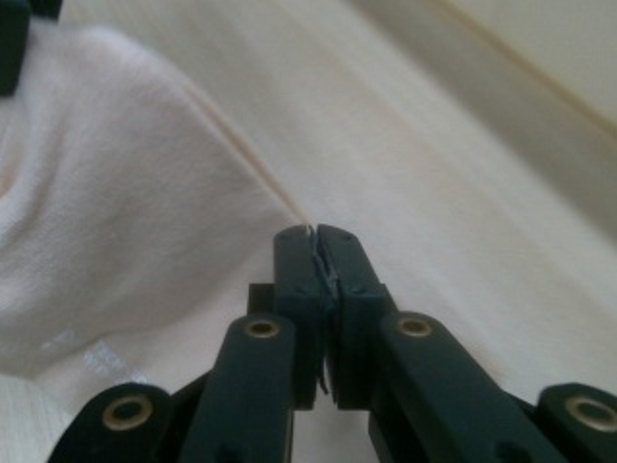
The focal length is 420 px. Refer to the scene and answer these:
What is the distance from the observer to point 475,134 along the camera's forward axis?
153 mm

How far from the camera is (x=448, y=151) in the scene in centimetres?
15.0

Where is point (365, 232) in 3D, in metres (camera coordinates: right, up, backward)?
(0.018, 0.000, -0.137)

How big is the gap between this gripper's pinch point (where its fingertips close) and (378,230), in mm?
34

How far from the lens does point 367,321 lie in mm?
71

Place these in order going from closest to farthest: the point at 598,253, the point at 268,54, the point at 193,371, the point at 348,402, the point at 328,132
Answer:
1. the point at 348,402
2. the point at 193,371
3. the point at 598,253
4. the point at 328,132
5. the point at 268,54

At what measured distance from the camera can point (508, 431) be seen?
1.87 inches

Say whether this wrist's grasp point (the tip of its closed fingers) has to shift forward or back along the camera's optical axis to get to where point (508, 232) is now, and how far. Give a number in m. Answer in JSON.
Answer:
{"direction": "forward", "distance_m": 0.021}

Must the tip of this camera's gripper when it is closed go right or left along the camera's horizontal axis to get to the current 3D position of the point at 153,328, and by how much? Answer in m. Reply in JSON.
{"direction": "left", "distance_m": 0.038}

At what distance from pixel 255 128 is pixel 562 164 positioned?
0.11 metres

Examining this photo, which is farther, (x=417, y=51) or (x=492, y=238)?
(x=417, y=51)

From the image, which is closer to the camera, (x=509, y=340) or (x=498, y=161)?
(x=509, y=340)

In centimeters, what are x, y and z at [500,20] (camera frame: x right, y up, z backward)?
(6.9, 7.6, -15.6)

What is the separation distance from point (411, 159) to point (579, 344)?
0.07 meters

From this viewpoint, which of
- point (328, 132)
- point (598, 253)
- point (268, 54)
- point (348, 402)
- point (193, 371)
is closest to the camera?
point (348, 402)

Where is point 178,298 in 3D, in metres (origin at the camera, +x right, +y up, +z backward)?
(-0.032, -0.016, -0.101)

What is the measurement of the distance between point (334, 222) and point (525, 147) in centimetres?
7.0

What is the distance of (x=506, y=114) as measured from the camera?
0.16 meters

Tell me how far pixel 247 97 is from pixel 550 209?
117mm

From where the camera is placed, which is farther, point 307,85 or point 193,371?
point 307,85

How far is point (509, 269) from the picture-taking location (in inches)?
5.04

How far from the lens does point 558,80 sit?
150mm

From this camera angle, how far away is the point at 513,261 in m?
0.13

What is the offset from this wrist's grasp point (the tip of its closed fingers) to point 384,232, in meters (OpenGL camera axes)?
(0.025, 0.006, -0.024)

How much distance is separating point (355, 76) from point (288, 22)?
0.05 m

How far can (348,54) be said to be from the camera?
0.18 m

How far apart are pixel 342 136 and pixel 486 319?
0.260 ft
